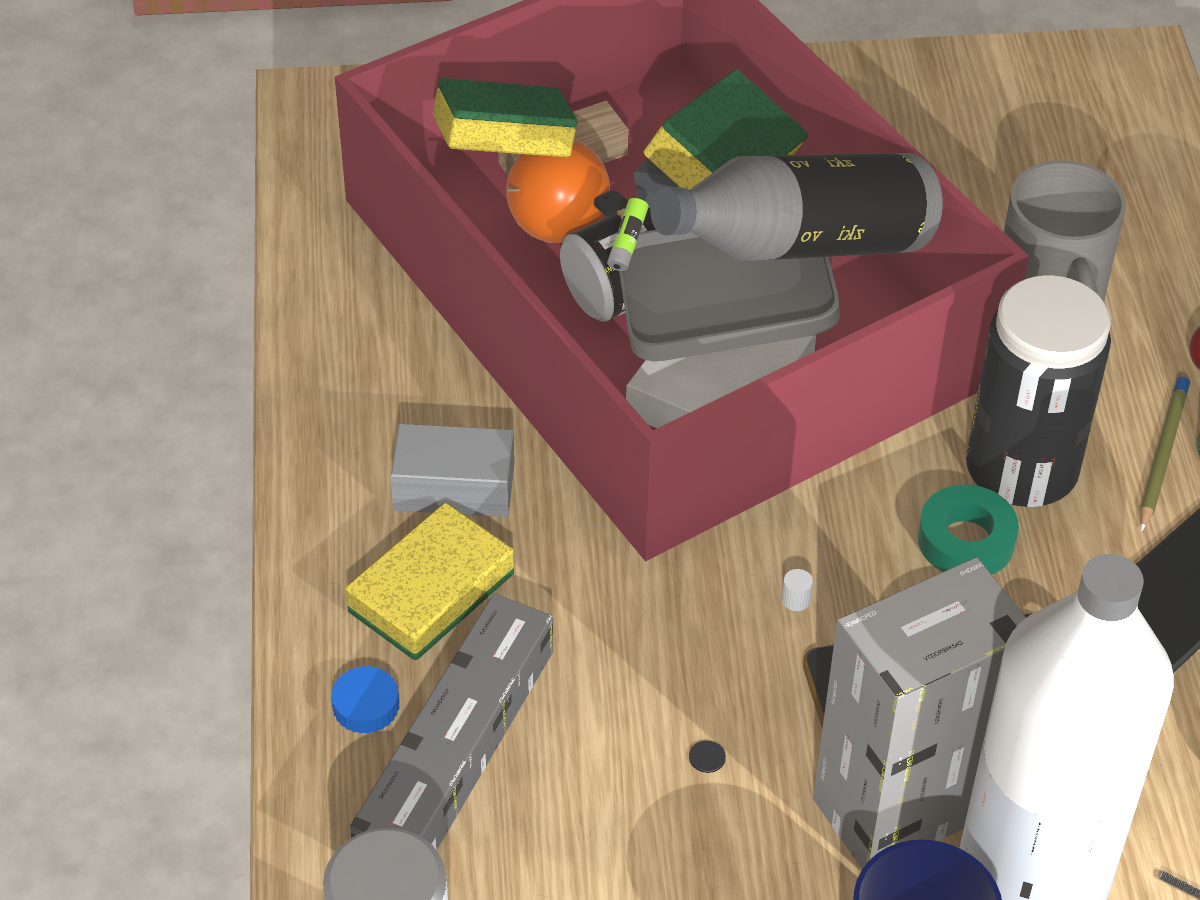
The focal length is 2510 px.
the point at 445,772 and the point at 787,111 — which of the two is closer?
the point at 445,772

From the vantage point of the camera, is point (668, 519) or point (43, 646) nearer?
point (668, 519)

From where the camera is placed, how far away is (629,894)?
147.8cm

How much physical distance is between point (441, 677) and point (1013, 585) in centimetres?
38.1

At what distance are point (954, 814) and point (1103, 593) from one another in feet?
0.965

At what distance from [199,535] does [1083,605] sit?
148.3 cm

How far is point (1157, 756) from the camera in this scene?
1544 mm

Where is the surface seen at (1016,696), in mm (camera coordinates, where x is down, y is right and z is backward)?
(126, 213, -1288)

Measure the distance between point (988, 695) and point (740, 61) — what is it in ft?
2.113

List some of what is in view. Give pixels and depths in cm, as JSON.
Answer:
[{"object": "coin", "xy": [707, 756], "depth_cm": 153.8}, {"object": "sponge", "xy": [430, 580], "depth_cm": 159.4}]

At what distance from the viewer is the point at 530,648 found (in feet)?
5.063

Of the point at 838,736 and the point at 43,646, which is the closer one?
the point at 838,736

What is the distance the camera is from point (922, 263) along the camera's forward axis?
5.788 feet

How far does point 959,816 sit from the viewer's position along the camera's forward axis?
58.79 inches

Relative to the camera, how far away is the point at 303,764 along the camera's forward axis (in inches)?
60.41

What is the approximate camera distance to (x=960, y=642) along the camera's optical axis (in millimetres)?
1372

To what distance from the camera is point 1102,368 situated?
5.200ft

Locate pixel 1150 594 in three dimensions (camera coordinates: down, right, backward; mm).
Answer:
(93, 354, -1615)
